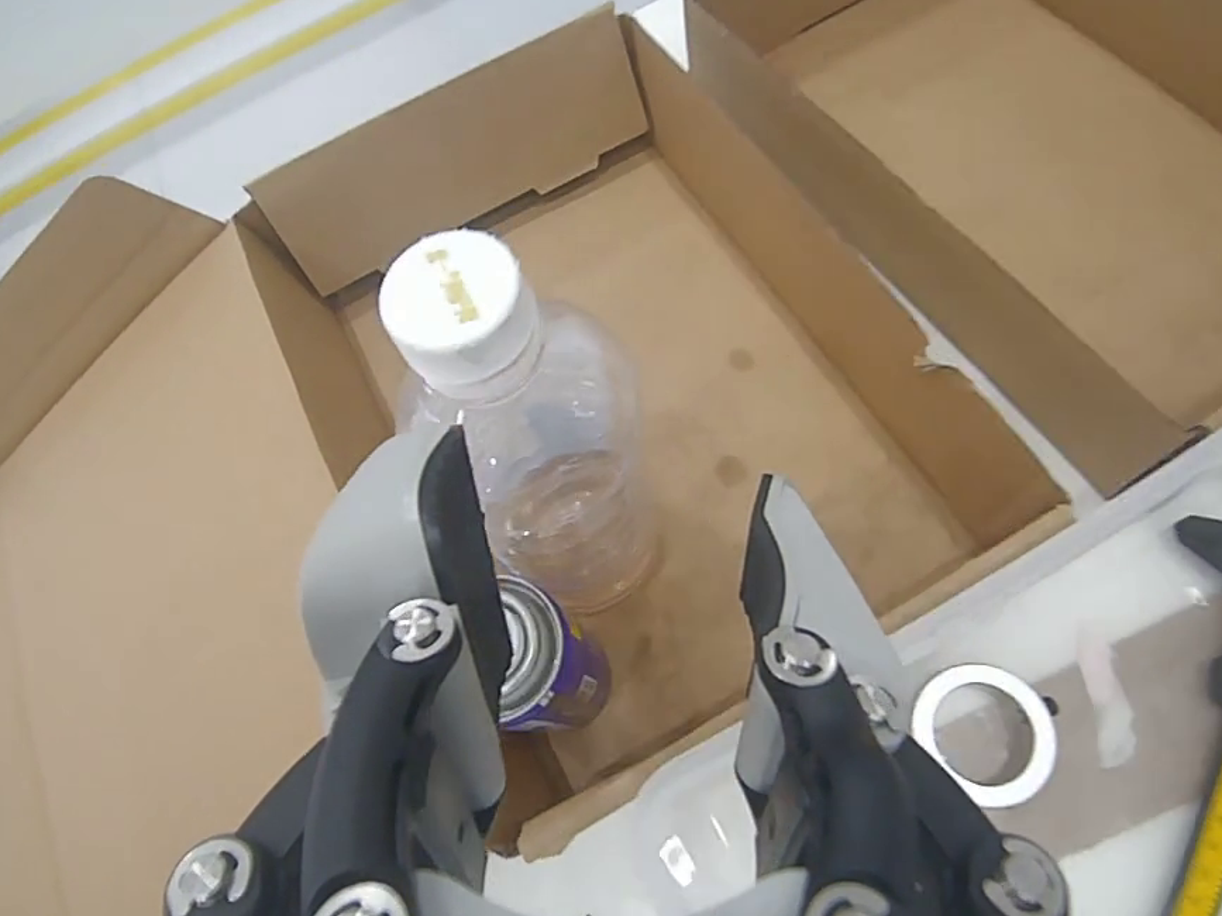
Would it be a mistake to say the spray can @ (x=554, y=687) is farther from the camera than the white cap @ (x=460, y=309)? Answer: No.
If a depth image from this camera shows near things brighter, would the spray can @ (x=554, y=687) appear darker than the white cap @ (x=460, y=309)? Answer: Yes.
